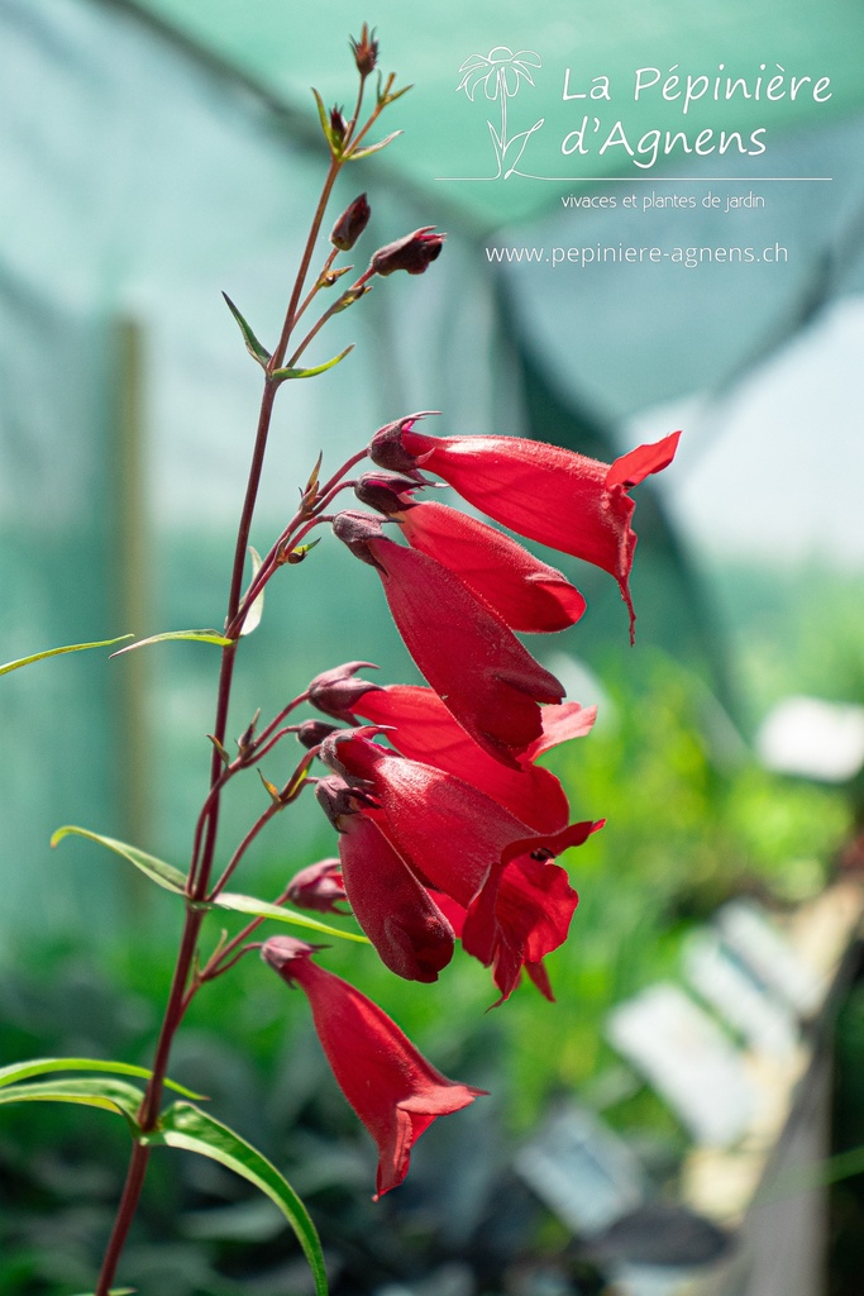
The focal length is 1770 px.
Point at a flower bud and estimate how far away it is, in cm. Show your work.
Pixel: (409, 253)
Opposite edges: (370, 268), (444, 237)
Apparent size = √((444 - 370)² + (268 - 237)²) = 80 px
Actual size ≈ 1.1 cm
Depth = focal length · actual size / apparent size = 1770 · 1.1 / 80 = 24.3 cm
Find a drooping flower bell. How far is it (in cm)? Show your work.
Pixel: (538, 487)
Opposite edges: (375, 438), (631, 517)
Apparent size = √((631 - 375)² + (517 - 438)²) = 268 px
Actual size ≈ 3.9 cm
Depth = focal length · actual size / apparent size = 1770 · 3.9 / 268 = 25.8 cm
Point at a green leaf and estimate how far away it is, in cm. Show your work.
Pixel: (280, 915)
Opposite edges: (216, 897), (368, 940)
Apparent size = √((368 - 216)² + (940 - 897)²) = 158 px
Actual size ≈ 2.3 cm
Depth = focal length · actual size / apparent size = 1770 · 2.3 / 158 = 25.8 cm
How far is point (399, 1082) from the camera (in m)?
0.266
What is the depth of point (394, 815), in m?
0.248
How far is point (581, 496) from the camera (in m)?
0.256
